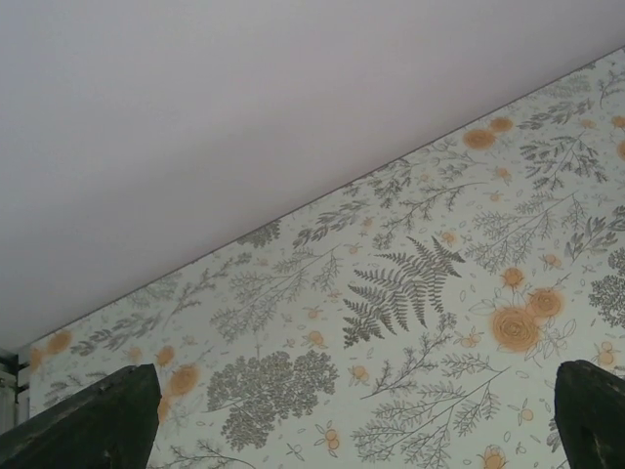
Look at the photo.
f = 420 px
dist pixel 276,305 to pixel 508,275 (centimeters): 24.6
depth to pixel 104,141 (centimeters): 41.5
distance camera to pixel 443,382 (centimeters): 37.3
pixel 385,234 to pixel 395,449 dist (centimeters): 22.7
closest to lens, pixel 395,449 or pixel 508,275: pixel 395,449
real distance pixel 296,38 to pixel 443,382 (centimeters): 35.6
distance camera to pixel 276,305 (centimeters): 46.6
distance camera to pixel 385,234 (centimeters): 48.6
